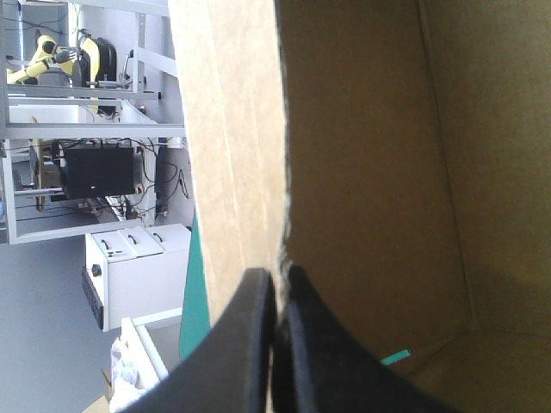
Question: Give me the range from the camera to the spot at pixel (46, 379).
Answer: Somewhere near 3.15m.

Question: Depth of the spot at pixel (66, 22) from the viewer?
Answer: Estimated at 5.24m.

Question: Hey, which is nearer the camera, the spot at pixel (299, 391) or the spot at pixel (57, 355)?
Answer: It's the spot at pixel (299, 391).

